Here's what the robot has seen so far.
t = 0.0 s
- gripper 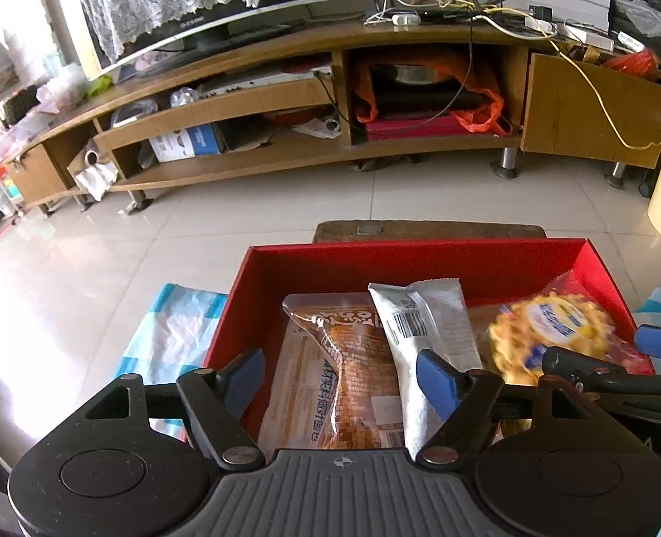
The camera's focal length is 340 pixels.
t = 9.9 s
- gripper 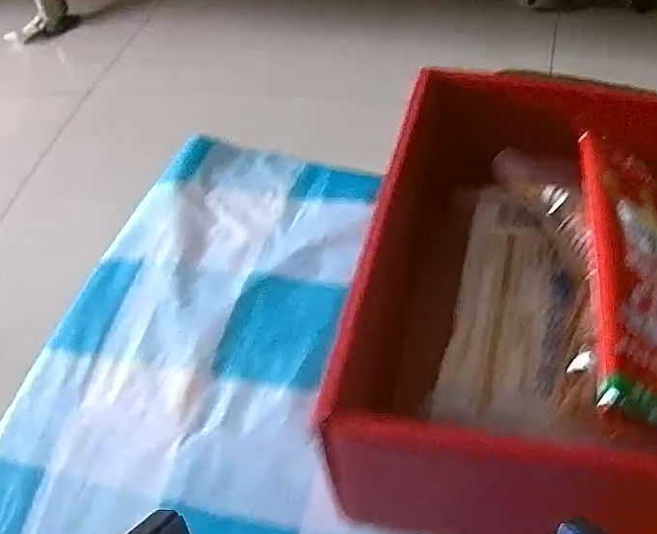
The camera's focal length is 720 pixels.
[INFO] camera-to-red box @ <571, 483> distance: 0.182m
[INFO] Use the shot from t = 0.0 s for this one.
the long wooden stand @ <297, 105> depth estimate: 0.637m
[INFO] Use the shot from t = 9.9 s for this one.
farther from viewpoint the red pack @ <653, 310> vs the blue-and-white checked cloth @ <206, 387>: the blue-and-white checked cloth
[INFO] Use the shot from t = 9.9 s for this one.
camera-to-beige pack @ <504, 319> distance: 0.266m
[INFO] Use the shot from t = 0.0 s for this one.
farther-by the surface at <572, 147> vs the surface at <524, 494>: 0.556m
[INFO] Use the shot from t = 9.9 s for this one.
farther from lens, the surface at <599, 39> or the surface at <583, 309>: the surface at <599, 39>
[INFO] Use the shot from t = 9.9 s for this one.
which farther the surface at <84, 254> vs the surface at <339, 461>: the surface at <84, 254>
